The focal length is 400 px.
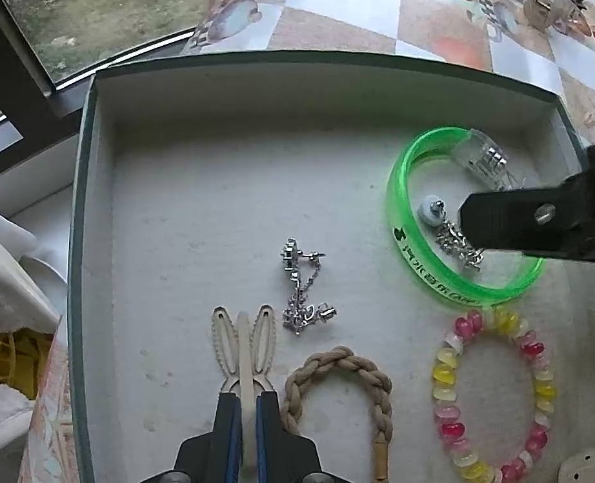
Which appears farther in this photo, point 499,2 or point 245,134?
point 499,2

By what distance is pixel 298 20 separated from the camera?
19.2cm

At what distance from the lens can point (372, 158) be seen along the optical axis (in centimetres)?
16.3

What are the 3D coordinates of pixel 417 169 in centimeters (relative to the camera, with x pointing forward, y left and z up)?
(16.6, -5.2, 3.2)

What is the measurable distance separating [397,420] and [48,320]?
636 mm

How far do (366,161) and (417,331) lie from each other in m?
0.071

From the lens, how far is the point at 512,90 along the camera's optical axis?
0.518 ft

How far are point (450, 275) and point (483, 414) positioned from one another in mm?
57

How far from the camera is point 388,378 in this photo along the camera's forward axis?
0.131 m

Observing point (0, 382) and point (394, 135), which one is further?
point (0, 382)

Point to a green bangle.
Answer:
(401, 209)

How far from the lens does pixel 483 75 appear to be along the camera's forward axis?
0.501ft

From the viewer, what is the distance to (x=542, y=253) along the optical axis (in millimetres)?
103

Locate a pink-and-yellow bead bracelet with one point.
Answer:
(494, 396)

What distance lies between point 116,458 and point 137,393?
0.98 inches

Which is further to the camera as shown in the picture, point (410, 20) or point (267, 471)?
point (410, 20)

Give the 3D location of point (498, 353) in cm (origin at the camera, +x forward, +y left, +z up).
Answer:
(14.4, -8.3, -4.2)

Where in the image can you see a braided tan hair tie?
(341, 377)

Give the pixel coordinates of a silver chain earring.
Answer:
[302, 284]

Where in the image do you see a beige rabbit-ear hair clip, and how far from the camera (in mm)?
[244, 342], 132 mm

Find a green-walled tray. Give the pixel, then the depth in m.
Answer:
(92, 171), 0.120 m

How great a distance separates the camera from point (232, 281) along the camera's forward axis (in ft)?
0.455

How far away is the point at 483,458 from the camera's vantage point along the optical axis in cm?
12.8
